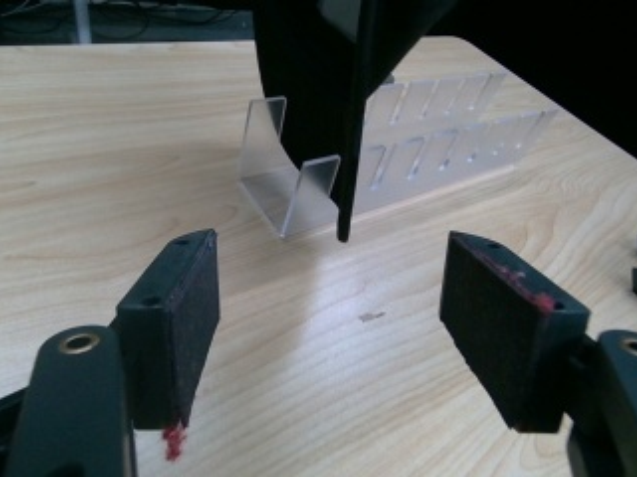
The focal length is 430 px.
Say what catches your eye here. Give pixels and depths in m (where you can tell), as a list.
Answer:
- clear stand (293, 187)
- clear slotted rack (456, 140)
- glove (337, 68): 0.252 m

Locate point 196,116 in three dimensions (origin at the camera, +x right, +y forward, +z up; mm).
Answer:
(-105, 360, 104)

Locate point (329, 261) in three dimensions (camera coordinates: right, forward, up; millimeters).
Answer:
(7, 293, -15)

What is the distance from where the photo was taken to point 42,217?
0.820 ft

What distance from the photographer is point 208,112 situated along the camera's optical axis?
0.367 meters

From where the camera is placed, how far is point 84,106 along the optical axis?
1.079 ft

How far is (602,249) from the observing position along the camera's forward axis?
1.289ft

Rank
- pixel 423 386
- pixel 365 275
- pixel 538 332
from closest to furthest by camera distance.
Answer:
1. pixel 538 332
2. pixel 423 386
3. pixel 365 275

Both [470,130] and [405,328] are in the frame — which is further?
[470,130]

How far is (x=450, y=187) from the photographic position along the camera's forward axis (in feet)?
1.281

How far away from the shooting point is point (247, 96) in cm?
40.2

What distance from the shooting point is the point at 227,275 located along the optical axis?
26.2 cm

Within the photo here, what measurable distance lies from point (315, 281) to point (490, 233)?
169mm

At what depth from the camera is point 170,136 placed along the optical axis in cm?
33.2

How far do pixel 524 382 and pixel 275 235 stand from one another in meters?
0.230

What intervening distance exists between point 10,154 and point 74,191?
0.182 feet

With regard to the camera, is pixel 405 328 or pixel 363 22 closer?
pixel 363 22

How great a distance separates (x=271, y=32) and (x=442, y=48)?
45.8 cm
